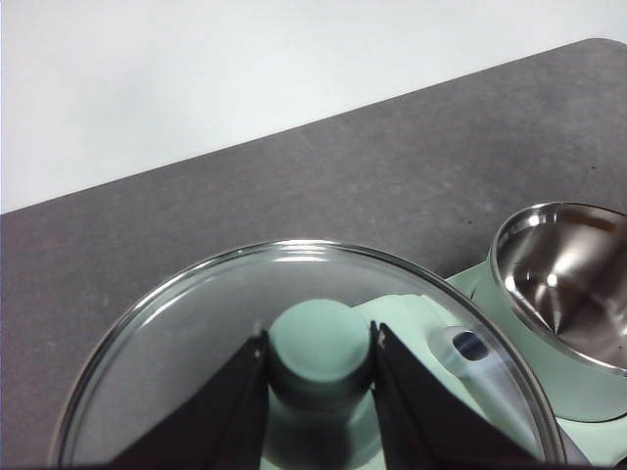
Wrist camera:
Can you tell how far point (524, 275) is from the camera?
15.6 inches
How far off is point (415, 365) from whoever took this picture?
3.7 inches
I'm trying to figure out if point (544, 200) or point (545, 344) is closer to the camera. Which?
point (545, 344)
How much further away from here is point (298, 141) than point (429, 352)?
19.8 inches
What's the camera's distance to point (151, 276)?
19.9 inches
If you stretched a string from point (524, 275) straight to point (545, 344), how long would it be?
4.1 inches
